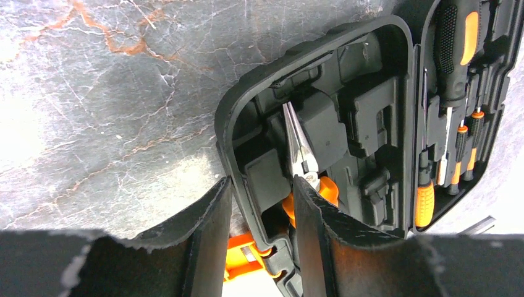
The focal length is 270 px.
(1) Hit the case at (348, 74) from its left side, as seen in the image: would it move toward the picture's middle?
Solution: No.
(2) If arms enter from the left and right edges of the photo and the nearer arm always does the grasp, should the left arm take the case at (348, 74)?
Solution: No.
